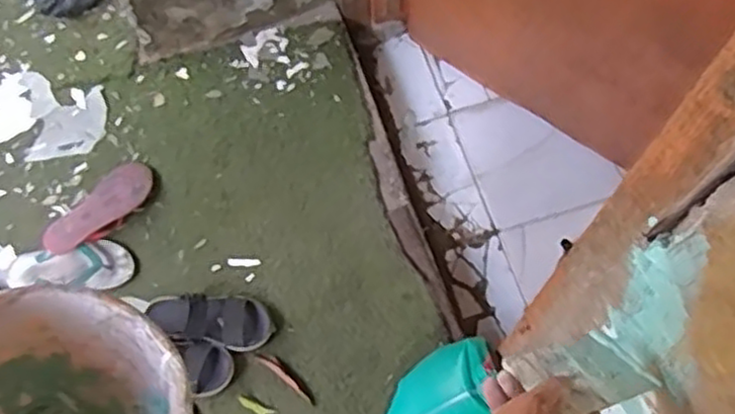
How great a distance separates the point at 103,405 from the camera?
0.789m

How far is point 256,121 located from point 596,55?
706 mm

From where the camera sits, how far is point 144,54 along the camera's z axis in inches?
64.68

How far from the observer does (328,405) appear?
1.344m

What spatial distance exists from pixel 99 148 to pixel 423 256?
0.741m

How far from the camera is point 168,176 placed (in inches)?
60.24

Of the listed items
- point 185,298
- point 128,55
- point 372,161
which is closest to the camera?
point 185,298

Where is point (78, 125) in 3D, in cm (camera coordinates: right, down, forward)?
(-63.5, -18.0, 160.1)

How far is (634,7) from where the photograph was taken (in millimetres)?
1272

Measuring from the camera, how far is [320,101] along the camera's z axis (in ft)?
5.119

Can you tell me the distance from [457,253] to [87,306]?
91.7 centimetres

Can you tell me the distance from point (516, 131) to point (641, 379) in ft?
3.606

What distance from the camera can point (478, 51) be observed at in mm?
1586

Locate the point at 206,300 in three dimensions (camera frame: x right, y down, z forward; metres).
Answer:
(-0.305, 0.176, 1.382)

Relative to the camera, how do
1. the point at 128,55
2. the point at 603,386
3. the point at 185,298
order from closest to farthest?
1. the point at 603,386
2. the point at 185,298
3. the point at 128,55

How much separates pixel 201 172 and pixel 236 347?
0.386 meters

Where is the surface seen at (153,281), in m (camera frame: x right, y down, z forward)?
(-0.431, 0.150, 1.465)

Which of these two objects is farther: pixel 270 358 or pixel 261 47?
pixel 261 47

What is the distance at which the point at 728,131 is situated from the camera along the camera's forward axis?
0.434 meters

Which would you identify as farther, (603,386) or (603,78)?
(603,78)

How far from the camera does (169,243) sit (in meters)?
1.496

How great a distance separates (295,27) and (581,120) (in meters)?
0.658

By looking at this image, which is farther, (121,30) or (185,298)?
(121,30)
